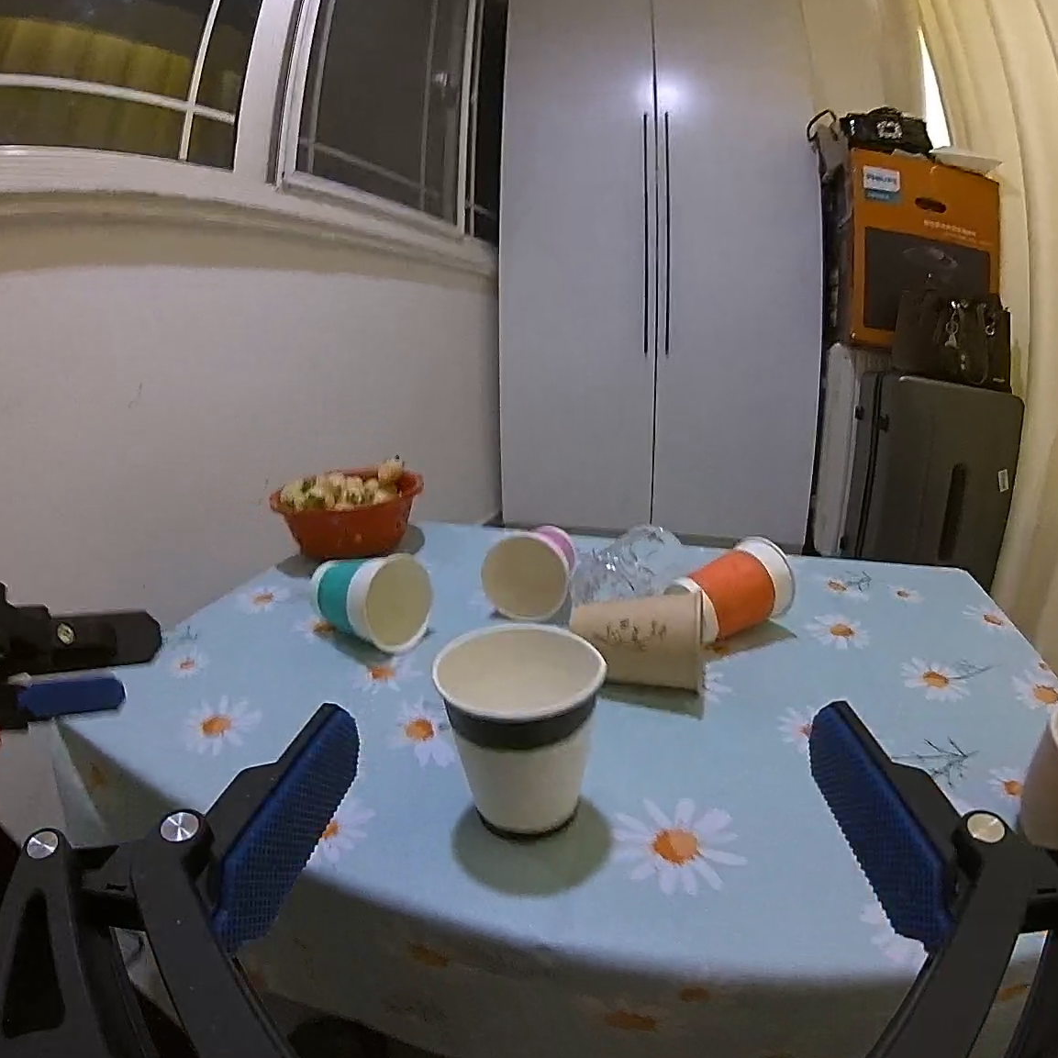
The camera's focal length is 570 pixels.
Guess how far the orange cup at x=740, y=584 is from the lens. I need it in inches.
16.7
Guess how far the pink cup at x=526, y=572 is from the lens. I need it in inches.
18.6
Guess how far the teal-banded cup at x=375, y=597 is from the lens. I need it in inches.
15.7
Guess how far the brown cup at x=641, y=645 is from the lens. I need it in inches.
14.1
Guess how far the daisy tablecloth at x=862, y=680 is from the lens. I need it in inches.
15.1
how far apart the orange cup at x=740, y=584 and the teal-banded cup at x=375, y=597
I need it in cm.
27.8
